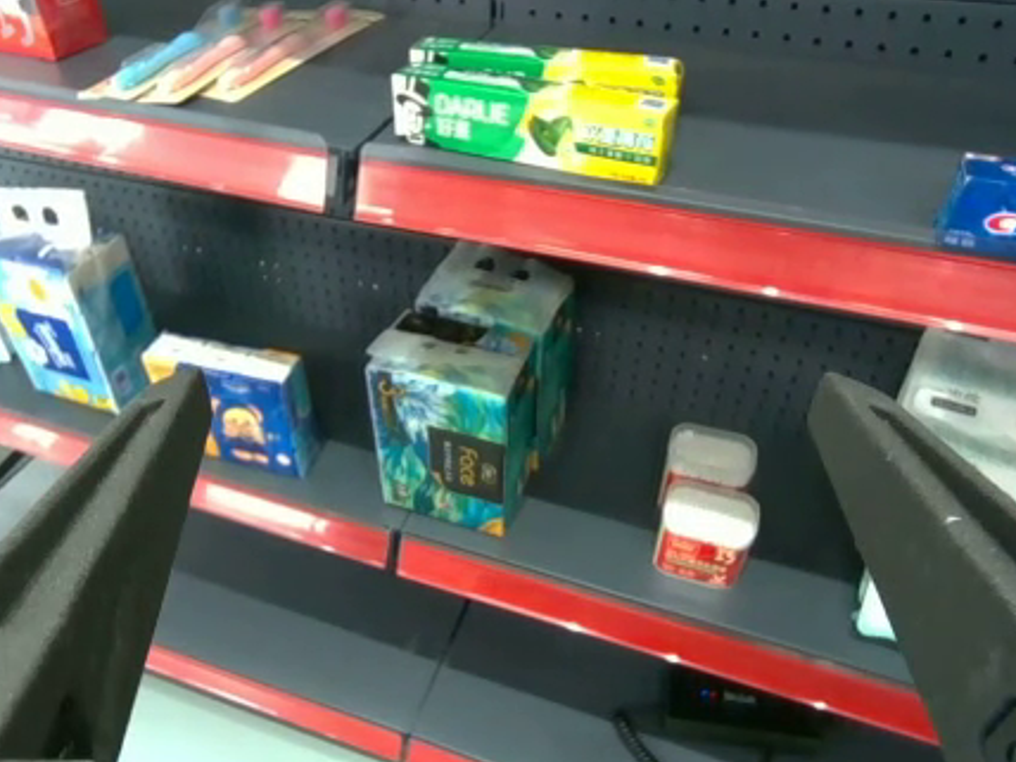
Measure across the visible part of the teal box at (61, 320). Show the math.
True span ≈ 15.1 cm
Edge pixels: (12, 342), (138, 286)
Span in the image = sqrt((138 - 12)^2 + (342 - 286)^2) = 138 px
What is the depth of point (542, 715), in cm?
97.1
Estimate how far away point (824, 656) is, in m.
0.667
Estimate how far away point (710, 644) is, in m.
0.683
